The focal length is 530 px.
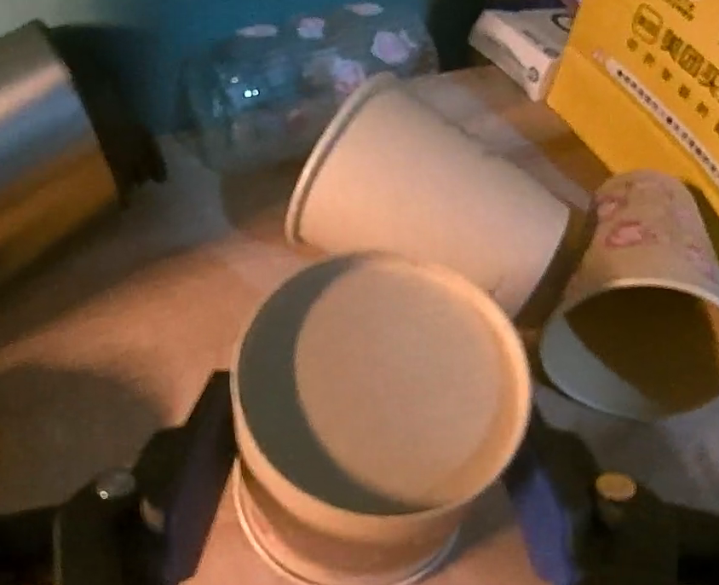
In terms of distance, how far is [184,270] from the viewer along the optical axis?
199 millimetres

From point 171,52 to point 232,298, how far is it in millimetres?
115

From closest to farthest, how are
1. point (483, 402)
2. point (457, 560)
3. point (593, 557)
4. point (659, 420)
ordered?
point (593, 557), point (483, 402), point (457, 560), point (659, 420)

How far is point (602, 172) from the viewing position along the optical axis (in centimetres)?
26.9

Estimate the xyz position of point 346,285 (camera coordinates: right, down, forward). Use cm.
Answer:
(-0.3, -0.1, 10.5)

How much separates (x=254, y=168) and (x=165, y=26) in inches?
3.01

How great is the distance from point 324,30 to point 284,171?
68 millimetres

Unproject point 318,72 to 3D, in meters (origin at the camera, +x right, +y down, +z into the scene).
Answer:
(-0.017, -0.091, 0.203)

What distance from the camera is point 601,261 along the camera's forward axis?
0.159 metres

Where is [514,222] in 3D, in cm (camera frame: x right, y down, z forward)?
(5.0, -2.2, 16.2)

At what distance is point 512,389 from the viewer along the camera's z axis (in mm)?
95

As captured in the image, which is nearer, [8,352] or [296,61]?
[8,352]

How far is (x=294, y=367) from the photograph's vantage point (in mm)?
93

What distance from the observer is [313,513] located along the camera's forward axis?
83mm

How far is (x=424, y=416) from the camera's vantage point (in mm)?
91

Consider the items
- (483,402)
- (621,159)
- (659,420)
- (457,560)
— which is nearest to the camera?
(483,402)

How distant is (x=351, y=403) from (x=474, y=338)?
1.10 inches

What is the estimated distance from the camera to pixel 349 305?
10.2 centimetres

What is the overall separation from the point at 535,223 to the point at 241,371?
112 mm

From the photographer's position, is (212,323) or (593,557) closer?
(593,557)

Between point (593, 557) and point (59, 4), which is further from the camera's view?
point (59, 4)

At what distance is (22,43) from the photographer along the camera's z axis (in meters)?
0.135

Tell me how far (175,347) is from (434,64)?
17.1cm
